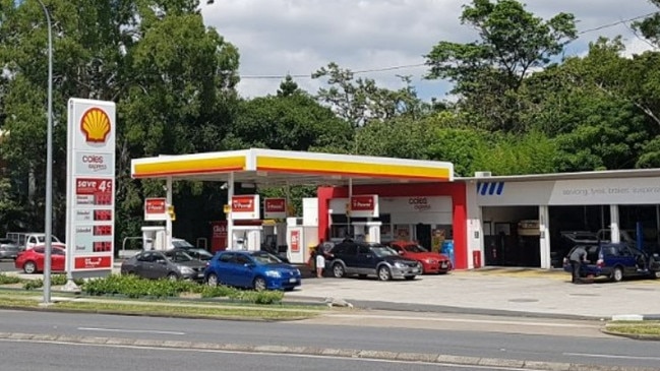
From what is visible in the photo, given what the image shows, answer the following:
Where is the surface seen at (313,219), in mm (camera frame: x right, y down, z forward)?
(-939, 1936, 52031)

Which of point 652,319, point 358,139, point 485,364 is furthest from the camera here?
point 358,139

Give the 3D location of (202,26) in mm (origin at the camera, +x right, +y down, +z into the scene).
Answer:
(-7951, -9922, 56406)

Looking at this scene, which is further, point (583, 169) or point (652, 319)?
point (583, 169)

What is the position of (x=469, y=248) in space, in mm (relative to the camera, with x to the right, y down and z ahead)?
(6923, 3133, 44812)

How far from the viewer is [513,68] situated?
2795 inches

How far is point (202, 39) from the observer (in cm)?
5603

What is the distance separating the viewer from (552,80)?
65938mm

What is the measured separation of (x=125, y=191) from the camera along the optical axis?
60.1 metres

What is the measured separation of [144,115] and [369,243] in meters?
23.0

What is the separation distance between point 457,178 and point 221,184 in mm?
21300

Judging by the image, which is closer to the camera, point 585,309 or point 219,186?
point 585,309

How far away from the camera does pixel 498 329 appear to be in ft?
63.6

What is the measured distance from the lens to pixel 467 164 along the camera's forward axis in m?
62.1

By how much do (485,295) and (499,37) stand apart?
42.9 m

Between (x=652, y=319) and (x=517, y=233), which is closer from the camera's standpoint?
(x=652, y=319)

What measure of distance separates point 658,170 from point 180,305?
72.6 feet

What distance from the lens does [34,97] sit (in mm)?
55125

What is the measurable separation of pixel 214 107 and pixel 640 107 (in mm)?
26799

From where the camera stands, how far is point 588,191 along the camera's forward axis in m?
40.8

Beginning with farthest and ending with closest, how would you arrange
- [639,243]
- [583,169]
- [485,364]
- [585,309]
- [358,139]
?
[358,139] > [583,169] > [639,243] > [585,309] > [485,364]

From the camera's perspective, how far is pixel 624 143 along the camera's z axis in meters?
52.8

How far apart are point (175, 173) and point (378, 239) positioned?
384 inches
